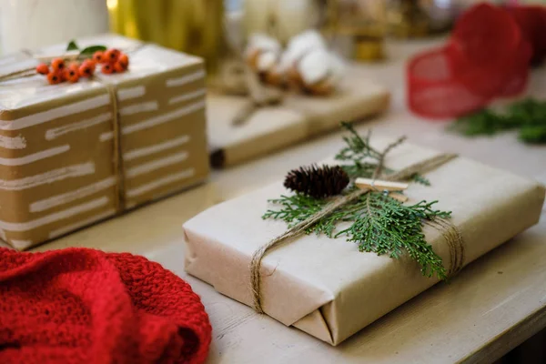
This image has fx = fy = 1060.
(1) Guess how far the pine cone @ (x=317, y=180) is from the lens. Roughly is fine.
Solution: Approximately 896 mm.
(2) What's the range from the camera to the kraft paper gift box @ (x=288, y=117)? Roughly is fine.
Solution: Approximately 1176 mm.
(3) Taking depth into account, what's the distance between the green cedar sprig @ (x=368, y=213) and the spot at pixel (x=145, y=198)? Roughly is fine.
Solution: Approximately 250 mm.
